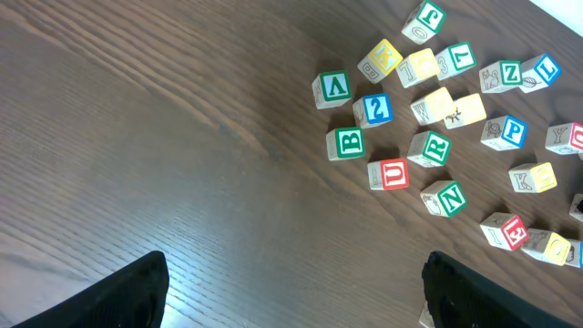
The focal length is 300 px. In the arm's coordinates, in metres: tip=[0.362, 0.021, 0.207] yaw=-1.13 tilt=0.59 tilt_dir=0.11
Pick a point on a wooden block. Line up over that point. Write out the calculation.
Wooden block: at (503, 227)
Going straight down, the gripper lands at: (248, 216)
Gap right in the image ≈ 0.277 m
Gap up in the image ≈ -0.012 m
Image right, in the arm's axes = (cos(yaw), sin(yaw)) = (cos(-1.13), sin(-1.13)) = (0.427, -0.904)
Image up, in the arm's axes = (-sin(yaw), cos(yaw)) = (0.904, 0.427)
Move = gap right × image right + gap up × image up = 0.277 × (0.427, -0.904) + (-0.012) × (0.904, 0.427) = (0.107, -0.256) m
Goal = tip + move = (0.362, 0.021) + (0.107, -0.256) = (0.469, -0.235) m
Distance to move = √(0.107² + (-0.256)²) = 0.277 m
Already lined up (within 0.02 m)? 0.277 ≥ 0.02, so no
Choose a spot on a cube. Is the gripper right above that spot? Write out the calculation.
Cube: at (331, 85)
Going straight down, the gripper lands at: (248, 216)
Gap right in the image ≈ 0.077 m
Gap up in the image ≈ 0.132 m
Image right, in the arm's axes = (cos(yaw), sin(yaw)) = (cos(-1.13), sin(-1.13)) = (0.427, -0.904)
Image up, in the arm's axes = (-sin(yaw), cos(yaw)) = (0.904, 0.427)
Move = gap right × image right + gap up × image up = 0.077 × (0.427, -0.904) + 0.132 × (0.904, 0.427) = (0.152, -0.013) m
Goal = tip + move = (0.362, 0.021) + (0.152, -0.013) = (0.514, 0.008) m
Distance to move = √(0.152² + (-0.013)²) = 0.153 m
Lined up (within 0.02 m)? 0.153 ≥ 0.02, so no
